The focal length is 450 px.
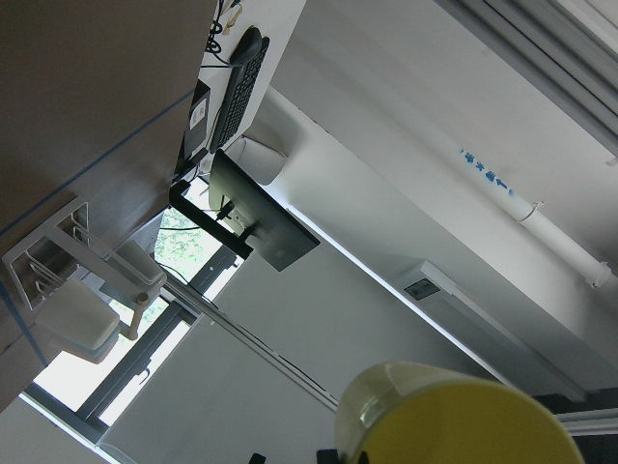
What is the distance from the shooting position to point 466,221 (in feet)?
8.088

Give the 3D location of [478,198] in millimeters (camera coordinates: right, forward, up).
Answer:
(956, 2541, 203)

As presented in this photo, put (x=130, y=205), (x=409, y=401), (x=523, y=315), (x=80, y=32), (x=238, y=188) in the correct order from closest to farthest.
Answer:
(x=409, y=401)
(x=80, y=32)
(x=130, y=205)
(x=238, y=188)
(x=523, y=315)

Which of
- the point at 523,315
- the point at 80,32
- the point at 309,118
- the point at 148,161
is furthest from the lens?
the point at 523,315

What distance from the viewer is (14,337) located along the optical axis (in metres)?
0.813

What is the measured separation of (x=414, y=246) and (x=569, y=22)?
7.532 feet

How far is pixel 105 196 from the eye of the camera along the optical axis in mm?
733

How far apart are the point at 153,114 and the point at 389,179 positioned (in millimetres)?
1846

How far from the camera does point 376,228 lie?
2710 mm

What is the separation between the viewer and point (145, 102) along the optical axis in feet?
2.058

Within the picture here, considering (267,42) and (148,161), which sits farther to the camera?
(267,42)

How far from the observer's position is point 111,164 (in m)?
0.673

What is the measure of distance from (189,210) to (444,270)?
183.9cm

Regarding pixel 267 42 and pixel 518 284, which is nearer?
pixel 267 42

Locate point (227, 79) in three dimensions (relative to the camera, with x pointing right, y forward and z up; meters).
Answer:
(-0.217, 1.185, 0.408)

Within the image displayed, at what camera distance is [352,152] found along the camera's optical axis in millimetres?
2376

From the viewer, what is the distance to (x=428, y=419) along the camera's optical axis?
0.235 m

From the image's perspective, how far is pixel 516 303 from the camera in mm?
2525

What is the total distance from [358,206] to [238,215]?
1.509 m

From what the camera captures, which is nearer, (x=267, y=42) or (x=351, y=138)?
(x=267, y=42)

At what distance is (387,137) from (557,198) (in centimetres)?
114.5

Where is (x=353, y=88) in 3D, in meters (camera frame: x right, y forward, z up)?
(0.248, 2.506, 0.815)

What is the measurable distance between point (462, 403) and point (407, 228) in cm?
238.5
